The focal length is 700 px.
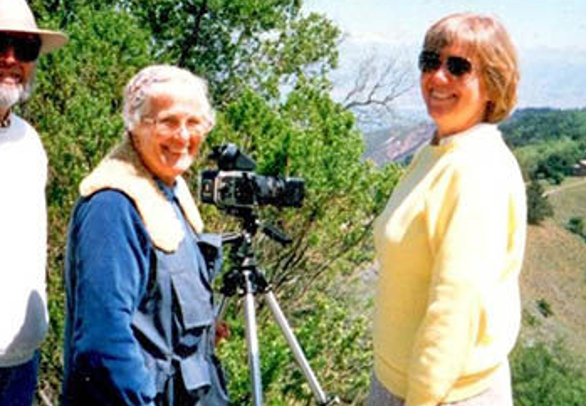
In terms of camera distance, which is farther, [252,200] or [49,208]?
[49,208]

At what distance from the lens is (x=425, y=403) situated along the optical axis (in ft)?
5.12

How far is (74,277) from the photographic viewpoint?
5.32ft

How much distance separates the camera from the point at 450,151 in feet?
5.41

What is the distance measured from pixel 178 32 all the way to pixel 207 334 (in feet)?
32.9

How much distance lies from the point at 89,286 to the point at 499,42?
110 cm

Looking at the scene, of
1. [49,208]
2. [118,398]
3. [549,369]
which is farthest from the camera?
[549,369]

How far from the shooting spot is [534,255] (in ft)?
173

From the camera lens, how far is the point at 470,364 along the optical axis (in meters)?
1.63

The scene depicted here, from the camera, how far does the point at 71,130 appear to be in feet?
11.0

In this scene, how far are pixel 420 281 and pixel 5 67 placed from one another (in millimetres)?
1247

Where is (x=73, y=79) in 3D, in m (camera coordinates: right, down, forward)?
(-1.21, -0.68, 3.85)

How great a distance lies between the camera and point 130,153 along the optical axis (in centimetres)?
175

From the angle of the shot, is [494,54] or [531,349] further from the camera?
[531,349]

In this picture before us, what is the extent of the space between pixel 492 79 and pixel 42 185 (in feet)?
4.17

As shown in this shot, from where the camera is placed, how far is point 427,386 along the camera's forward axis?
155cm

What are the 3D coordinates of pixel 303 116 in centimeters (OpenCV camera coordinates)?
(6, -48, 387)

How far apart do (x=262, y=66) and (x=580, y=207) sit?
59728 millimetres

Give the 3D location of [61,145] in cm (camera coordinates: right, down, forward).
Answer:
(-111, -28, 337)

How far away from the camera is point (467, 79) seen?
167 centimetres

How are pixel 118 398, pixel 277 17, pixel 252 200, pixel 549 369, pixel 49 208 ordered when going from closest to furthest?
pixel 118 398, pixel 252 200, pixel 49 208, pixel 277 17, pixel 549 369

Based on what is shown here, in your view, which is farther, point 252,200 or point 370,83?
point 370,83

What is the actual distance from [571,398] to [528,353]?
2625 mm
